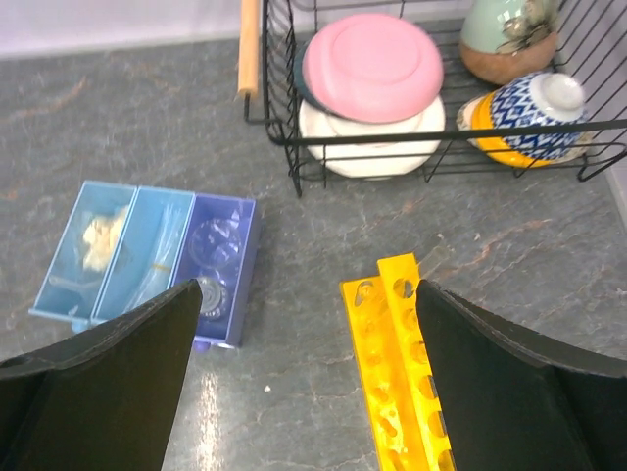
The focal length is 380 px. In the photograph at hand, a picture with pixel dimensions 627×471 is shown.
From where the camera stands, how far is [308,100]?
525 millimetres

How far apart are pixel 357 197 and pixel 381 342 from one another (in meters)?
0.20

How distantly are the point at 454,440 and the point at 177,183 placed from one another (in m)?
0.52

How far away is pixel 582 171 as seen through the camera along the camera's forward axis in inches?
20.15

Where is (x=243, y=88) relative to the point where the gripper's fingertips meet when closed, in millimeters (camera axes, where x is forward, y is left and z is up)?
(206, 61, 158)

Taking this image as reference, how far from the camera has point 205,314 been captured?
39.9 centimetres

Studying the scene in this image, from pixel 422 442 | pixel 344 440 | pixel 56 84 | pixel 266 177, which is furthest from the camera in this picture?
pixel 56 84

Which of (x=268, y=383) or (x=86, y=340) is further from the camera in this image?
(x=268, y=383)

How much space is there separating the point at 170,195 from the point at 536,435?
1.524 ft

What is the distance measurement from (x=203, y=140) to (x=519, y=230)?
18.15 inches

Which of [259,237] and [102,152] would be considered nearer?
[259,237]

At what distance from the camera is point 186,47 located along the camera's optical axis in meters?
0.64

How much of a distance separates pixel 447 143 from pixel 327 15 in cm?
28.4

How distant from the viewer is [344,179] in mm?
527

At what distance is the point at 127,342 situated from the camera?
0.304ft

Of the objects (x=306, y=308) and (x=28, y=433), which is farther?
(x=306, y=308)

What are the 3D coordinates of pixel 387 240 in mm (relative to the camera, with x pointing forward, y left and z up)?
(503, -99, -6)

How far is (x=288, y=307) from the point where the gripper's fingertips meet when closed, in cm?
33.8

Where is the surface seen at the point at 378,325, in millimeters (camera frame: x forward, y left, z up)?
(447, -78, -104)

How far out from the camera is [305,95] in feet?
1.72

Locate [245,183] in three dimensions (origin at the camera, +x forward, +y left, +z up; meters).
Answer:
(0.544, 0.094, 0.076)

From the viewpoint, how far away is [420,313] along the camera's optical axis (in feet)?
0.47

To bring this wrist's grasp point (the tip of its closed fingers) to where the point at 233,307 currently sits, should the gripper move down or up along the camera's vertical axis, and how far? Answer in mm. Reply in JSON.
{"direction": "down", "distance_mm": 56}

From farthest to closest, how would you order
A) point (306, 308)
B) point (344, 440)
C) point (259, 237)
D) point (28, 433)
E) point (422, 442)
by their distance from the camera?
point (259, 237) → point (306, 308) → point (344, 440) → point (422, 442) → point (28, 433)

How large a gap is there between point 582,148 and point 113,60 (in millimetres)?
725

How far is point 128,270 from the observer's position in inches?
18.13

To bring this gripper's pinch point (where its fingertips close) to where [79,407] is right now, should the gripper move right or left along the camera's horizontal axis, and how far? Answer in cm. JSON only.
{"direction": "left", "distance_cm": 4.3}
